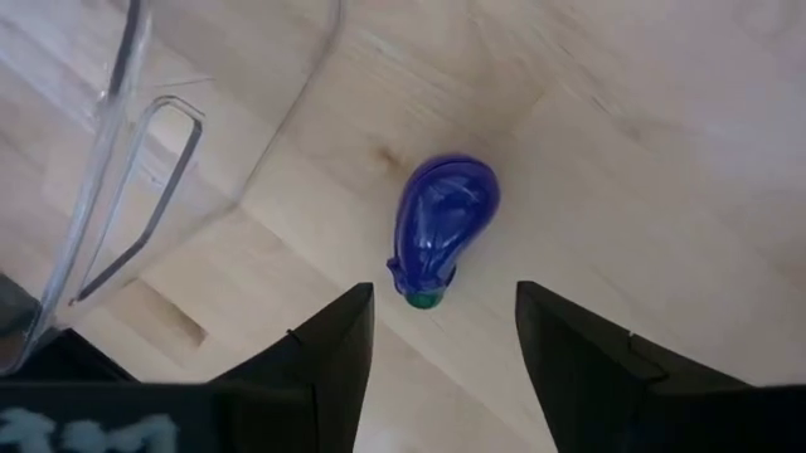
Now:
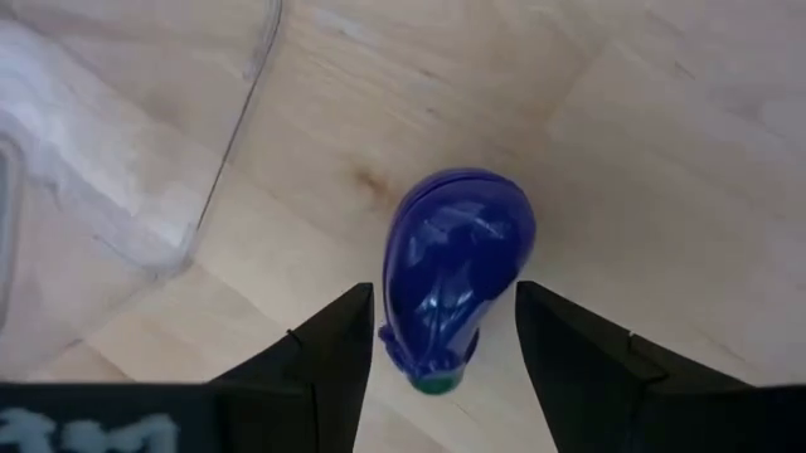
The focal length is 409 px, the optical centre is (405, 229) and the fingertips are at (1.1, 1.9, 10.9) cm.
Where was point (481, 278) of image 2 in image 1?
[461, 229]
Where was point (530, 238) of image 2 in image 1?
[496, 203]
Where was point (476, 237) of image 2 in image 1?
[462, 200]
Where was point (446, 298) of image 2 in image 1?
[437, 242]
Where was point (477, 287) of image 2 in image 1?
[457, 235]
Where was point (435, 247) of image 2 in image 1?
[435, 205]
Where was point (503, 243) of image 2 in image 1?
[478, 205]
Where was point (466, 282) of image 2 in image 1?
[451, 231]
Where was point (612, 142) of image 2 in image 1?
[554, 145]
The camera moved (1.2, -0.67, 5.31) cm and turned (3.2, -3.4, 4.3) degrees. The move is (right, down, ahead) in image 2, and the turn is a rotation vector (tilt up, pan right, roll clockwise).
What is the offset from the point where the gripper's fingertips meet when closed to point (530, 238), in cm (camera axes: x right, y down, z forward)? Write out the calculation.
Match in image 1: (496, 203)
Lens distortion: small
Without the rotation = (496, 203) rotated by (-3.2, 3.4, -4.3) degrees = (520, 218)
Parallax in y = 218 - 238 = -20 px
Pixels from centre = 218 - 229 = -11 px
Depth = (focal length * move down - pixels from centre * move ahead) / parallax = (409 * (-0.67) - (-11) * 5.31) / (-20) = (-274.03 - (-58.41)) / (-20) = -215.62 / (-20) = 10.8 cm
Right of the camera = (x - centre x) * depth / focal length = (530 - 405) * 10.8 / 409 = 3.3 cm
Down from the camera = (y - centre y) * depth / focal length = (238 - 229) * 10.8 / 409 = 0.2 cm
From the fingertips = (right, down, depth) - fingertips = (3.3, 0.2, 10.8) - (1.1, 1.9, 10.9) = (2.2, -1.7, -0.1) cm
Is that point where the fingertips would close? maybe
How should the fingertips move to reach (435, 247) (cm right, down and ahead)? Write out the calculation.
Match in image 1: (435, 205)
Lens distortion: small
Without the rotation = (435, 205) rotated by (-3.2, 3.4, -4.3) degrees = (458, 225)
Parallax in x = 458 - 435 = 23 px
Pixels from centre = 458 - 405 = 53 px
Depth = (focal length * move right - pixels from centre * move ahead) / parallax = (409 * 1.2 - 53 * 5.31) / 23 = (490.8 - 281.43) / 23 = 209.37 / 23 = 9.1 cm
Right of the camera = (x - centre x) * depth / focal length = (435 - 405) * 9.1 / 409 = 0.7 cm
Down from the camera = (y - centre y) * depth / focal length = (247 - 229) * 9.1 / 409 = 0.4 cm
From the fingertips = (right, down, depth) - fingertips = (0.7, 0.4, 9.1) - (1.1, 1.9, 10.9) = (-0.4, -1.5, -1.8) cm
Is that point where the fingertips would close? no
